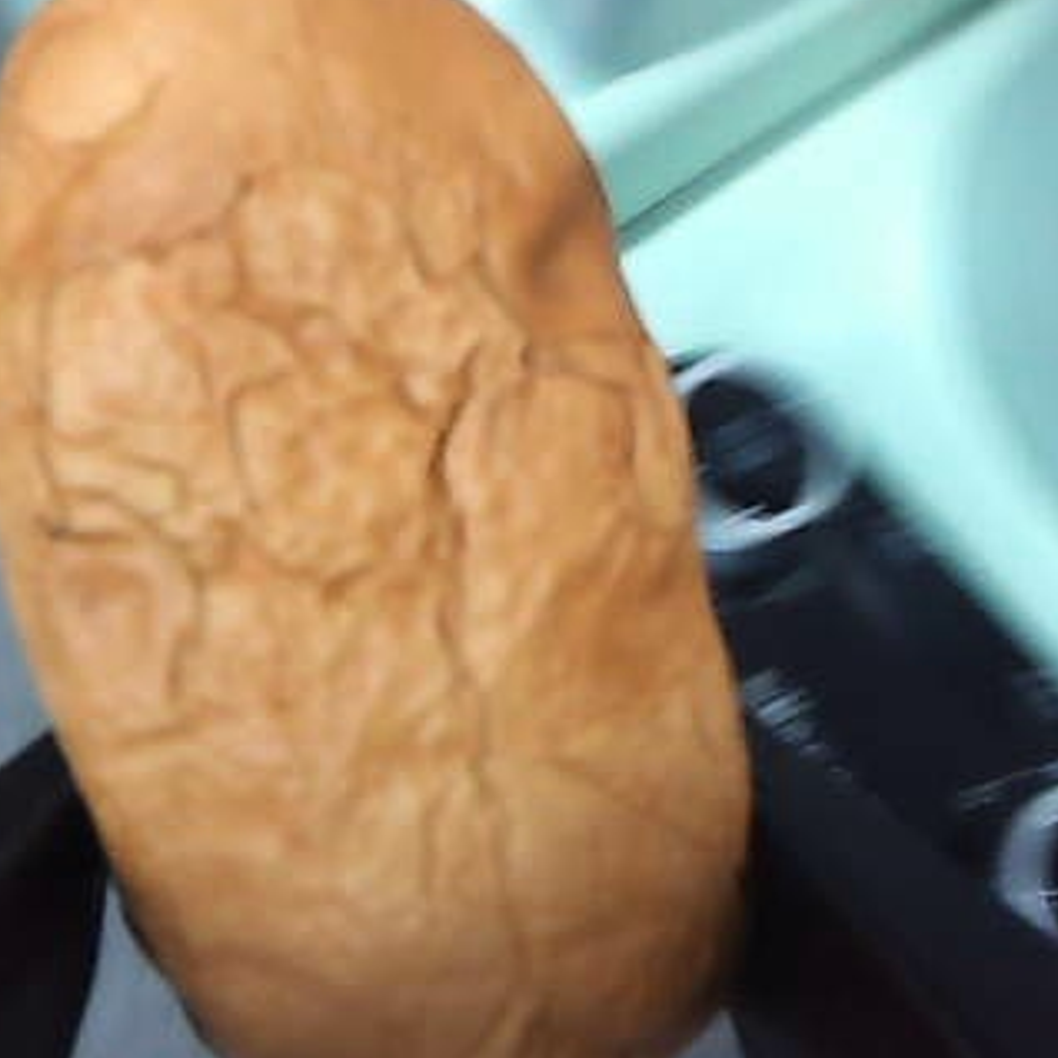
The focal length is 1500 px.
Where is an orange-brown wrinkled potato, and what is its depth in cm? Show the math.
Pixel: (341, 447)
Opposite edges: (32, 650), (683, 433)
Apparent size = sqrt((683 - 32)**2 + (650 - 433)**2) = 686 px
Real size ~ 4.6 cm
Distance from the camera = focal length * real size / apparent size = 1500 * 4.6 / 686 = 10.1 cm
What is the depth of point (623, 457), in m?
0.100
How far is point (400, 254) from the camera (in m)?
0.095
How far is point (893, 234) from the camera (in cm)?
28.0
